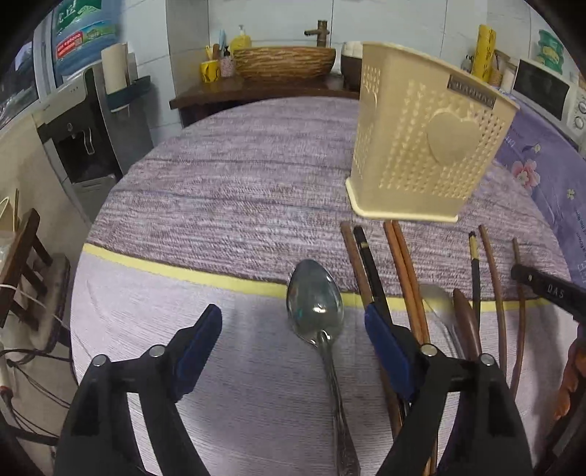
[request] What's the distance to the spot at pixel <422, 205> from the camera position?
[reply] 19.5 cm
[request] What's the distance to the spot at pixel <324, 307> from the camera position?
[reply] 12.9 cm
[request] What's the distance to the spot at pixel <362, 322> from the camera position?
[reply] 14.4 cm
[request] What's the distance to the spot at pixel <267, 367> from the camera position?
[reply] 12.5 cm
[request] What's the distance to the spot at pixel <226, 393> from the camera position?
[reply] 11.2 cm
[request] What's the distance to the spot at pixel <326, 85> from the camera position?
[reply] 61.3 cm
